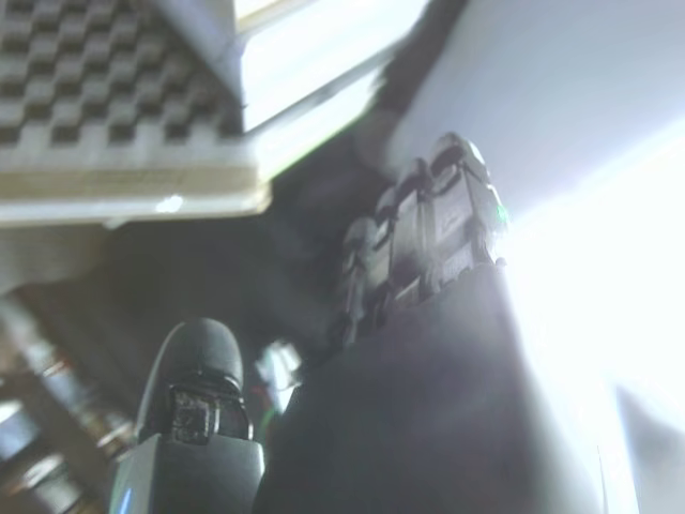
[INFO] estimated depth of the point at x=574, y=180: 34.4 cm
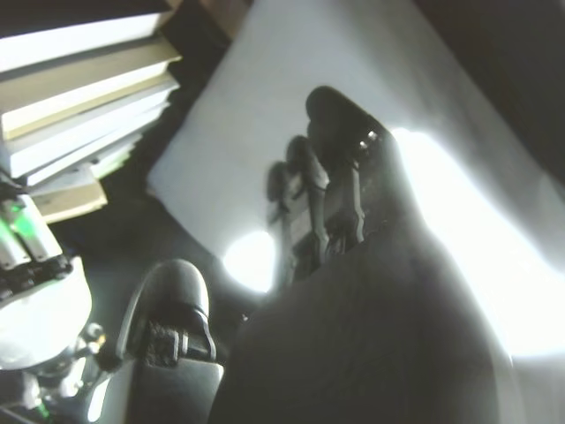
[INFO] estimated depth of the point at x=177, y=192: 55.3 cm
